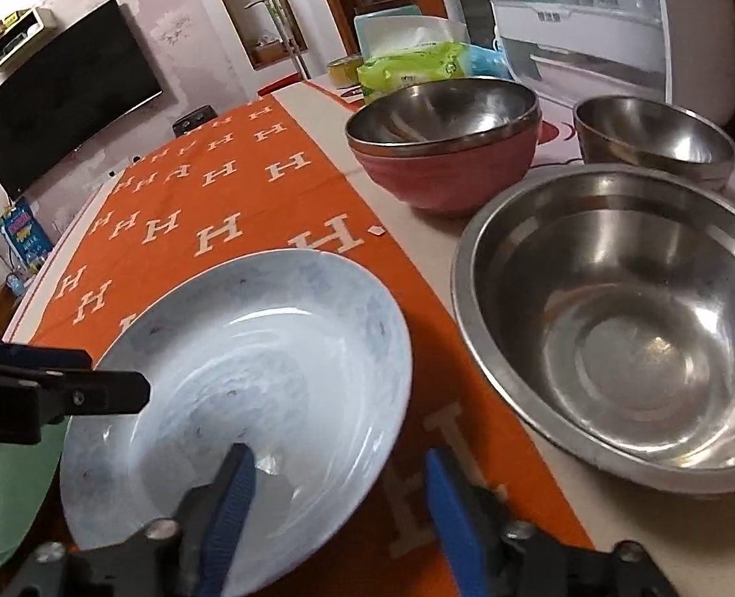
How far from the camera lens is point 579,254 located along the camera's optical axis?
16.2 centimetres

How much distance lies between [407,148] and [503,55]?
334mm

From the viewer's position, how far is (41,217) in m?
1.734

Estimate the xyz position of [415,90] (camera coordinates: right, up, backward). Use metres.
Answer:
(0.036, 0.151, -0.260)

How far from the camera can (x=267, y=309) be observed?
8.19 inches

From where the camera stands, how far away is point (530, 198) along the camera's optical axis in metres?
0.156

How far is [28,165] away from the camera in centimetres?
150.0

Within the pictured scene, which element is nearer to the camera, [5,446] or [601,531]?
[601,531]

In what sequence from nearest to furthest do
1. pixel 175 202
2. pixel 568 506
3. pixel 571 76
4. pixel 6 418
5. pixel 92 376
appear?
pixel 6 418, pixel 568 506, pixel 92 376, pixel 571 76, pixel 175 202

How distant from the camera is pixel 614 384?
0.441 feet

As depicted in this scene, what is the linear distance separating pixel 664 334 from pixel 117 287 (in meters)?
0.403

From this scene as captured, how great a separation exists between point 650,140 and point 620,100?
0.035 m

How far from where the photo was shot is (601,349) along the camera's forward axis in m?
0.146

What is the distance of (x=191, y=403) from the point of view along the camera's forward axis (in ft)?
0.586

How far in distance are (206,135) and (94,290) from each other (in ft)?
1.482

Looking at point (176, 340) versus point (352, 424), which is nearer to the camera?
point (352, 424)

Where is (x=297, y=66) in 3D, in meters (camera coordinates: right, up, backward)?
(-0.306, 1.112, -1.636)

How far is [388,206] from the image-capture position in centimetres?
27.4

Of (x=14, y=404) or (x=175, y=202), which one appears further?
(x=175, y=202)

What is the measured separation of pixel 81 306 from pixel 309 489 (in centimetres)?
32.7

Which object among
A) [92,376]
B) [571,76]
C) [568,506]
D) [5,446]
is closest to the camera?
[568,506]

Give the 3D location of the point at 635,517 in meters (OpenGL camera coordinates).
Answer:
(0.092, -0.069, -0.096)

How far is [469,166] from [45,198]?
97.01 inches
